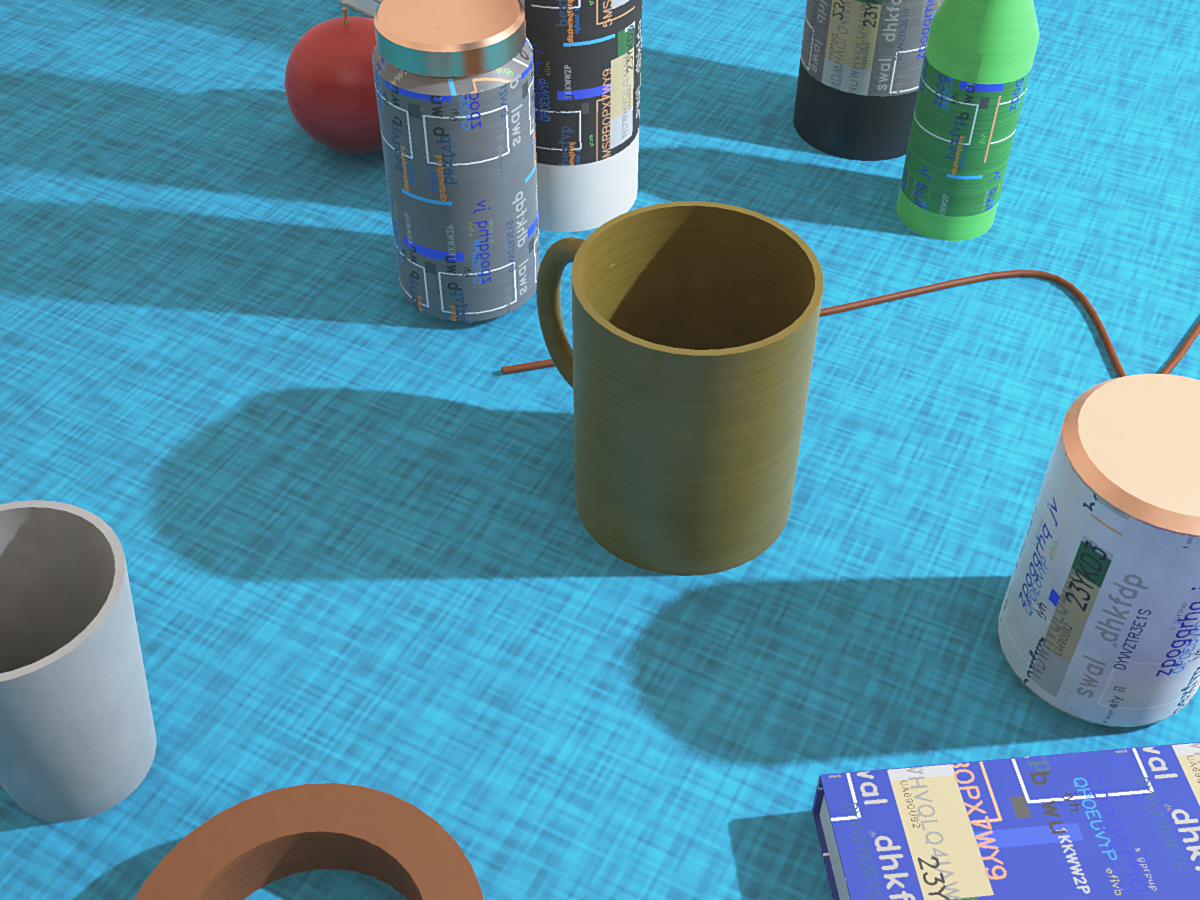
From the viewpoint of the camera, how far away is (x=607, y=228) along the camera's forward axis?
51.5cm

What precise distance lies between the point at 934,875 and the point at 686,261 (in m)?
0.248

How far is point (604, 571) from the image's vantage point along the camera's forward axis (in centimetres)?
54.6

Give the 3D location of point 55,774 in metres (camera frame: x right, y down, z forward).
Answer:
(-0.174, 0.104, 0.440)

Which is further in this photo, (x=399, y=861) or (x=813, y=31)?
(x=813, y=31)

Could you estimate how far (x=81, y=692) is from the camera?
418mm

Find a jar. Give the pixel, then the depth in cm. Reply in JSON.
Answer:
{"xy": [459, 153], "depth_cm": 58.2}

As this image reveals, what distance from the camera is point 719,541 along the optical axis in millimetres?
532

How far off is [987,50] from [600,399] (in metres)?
0.275

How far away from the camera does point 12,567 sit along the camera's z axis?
455 mm

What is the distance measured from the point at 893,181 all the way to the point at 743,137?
8.9 centimetres

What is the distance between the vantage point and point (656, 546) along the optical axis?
534 mm

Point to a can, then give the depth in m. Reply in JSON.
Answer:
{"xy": [1114, 558], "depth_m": 0.438}

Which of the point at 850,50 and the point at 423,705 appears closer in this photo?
the point at 423,705

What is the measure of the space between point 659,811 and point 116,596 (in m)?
0.192

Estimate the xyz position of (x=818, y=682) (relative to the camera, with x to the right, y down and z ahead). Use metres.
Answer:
(0.081, 0.086, 0.508)

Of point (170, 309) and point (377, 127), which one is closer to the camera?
point (170, 309)

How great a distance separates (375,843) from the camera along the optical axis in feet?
1.424

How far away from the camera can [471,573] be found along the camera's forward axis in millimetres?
545
